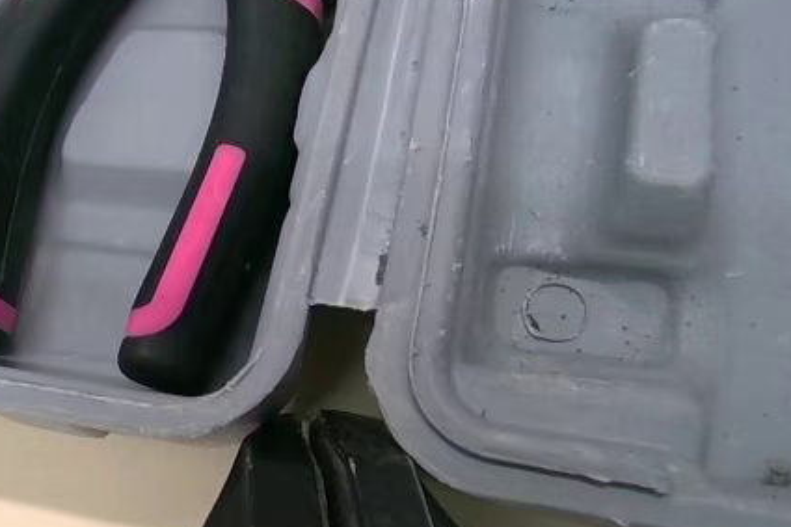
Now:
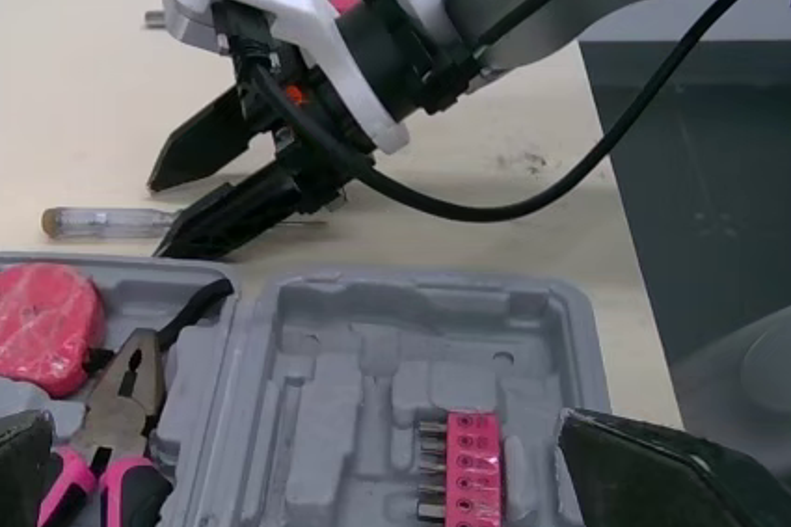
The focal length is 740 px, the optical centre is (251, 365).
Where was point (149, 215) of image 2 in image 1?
out of view
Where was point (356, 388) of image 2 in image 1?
out of view
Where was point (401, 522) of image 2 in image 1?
out of view
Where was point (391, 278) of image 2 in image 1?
out of view
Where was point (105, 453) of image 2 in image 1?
out of view
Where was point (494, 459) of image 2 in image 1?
out of view
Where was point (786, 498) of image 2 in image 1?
on the gripper
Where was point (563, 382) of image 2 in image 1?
out of view
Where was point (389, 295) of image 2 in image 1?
out of view
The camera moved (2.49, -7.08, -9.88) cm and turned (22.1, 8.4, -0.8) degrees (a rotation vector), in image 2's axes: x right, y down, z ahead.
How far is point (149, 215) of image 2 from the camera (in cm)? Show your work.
In image 1: out of view, so can't triangulate
Depth by eye ≈ 34.1 cm
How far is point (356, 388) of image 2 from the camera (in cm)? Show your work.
In image 1: out of view, so can't triangulate
Depth by eye ≈ 24.8 cm
